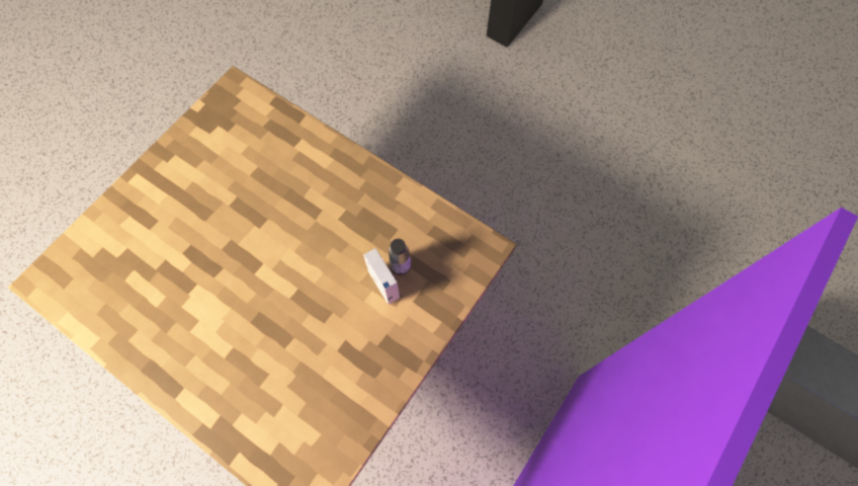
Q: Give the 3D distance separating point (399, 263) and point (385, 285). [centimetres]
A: 7 centimetres
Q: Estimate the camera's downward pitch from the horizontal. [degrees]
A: 68°
